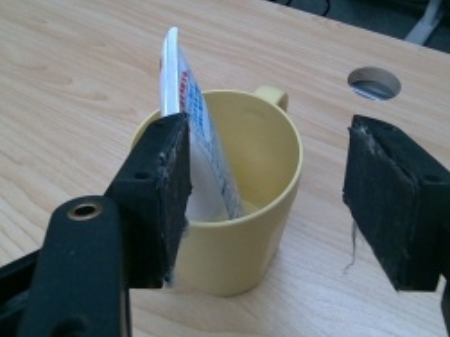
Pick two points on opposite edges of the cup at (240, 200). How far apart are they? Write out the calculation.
Physical size: about 12.6 cm
Endpoints: (225, 294), (260, 86)
Size in pixels = sqrt((260 - 225)^2 + (294 - 86)^2) = 211 px
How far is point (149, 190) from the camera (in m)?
0.073
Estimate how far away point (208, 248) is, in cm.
17.9
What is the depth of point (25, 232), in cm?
27.5
